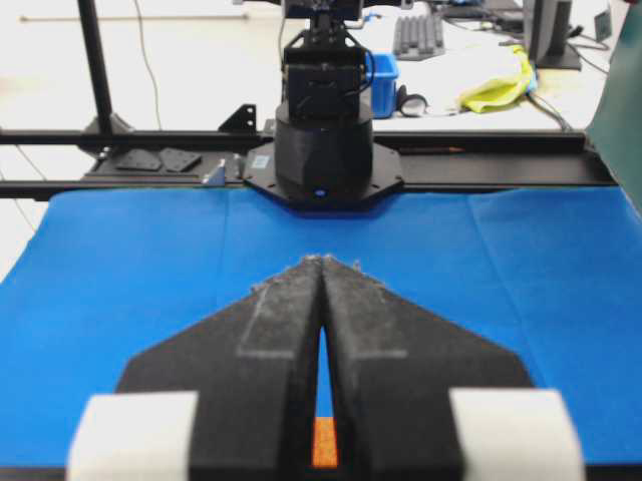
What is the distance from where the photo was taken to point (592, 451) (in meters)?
0.077

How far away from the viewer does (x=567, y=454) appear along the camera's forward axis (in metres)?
0.077

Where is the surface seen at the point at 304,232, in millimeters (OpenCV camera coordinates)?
(-13, -17, 673)

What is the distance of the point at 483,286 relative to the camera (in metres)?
0.595

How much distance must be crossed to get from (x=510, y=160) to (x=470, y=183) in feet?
0.330

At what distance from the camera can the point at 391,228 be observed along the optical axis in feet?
2.230

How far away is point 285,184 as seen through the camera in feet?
2.381

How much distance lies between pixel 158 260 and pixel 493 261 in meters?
0.324

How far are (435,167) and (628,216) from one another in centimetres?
22.9

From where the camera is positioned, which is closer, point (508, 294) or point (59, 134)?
point (508, 294)

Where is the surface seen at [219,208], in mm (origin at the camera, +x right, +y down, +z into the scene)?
(-108, -45, 724)

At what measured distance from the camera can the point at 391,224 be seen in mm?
688

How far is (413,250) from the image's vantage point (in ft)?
2.119

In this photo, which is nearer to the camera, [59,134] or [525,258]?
[525,258]

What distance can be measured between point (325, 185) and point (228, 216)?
11.1cm

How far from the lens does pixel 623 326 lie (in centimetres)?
54.1

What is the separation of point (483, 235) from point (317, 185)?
0.183m

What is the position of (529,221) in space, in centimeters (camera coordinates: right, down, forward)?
(22.5, -3.0, 69.1)

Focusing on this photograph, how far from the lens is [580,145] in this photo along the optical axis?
0.856 metres

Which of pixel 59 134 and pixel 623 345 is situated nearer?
pixel 623 345

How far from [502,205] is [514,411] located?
0.670m
